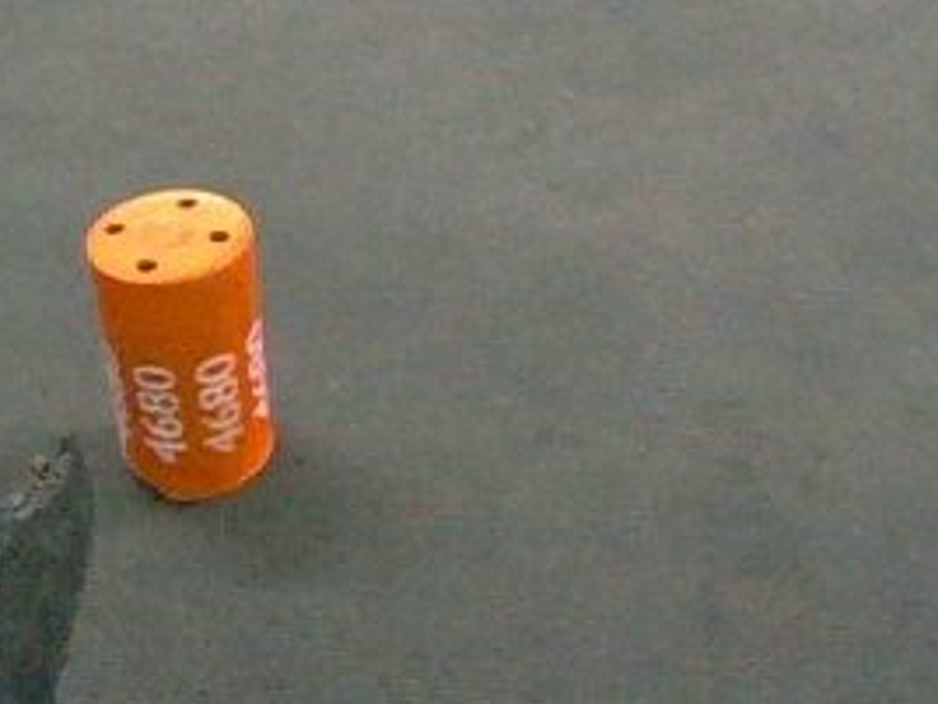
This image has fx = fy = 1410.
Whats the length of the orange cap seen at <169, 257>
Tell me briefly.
Maybe 3.5 in.
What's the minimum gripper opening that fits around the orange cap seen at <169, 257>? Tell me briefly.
Looks like 1.6 in.
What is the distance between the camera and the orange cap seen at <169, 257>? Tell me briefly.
About 14.9 in.
